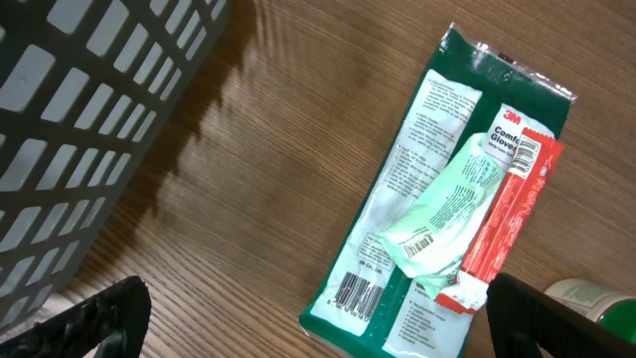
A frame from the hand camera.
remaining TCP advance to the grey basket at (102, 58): 108 mm.
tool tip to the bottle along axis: 99 mm.
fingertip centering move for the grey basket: Left: 114 mm and up: 56 mm.
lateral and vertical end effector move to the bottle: Right: 212 mm and down: 114 mm.
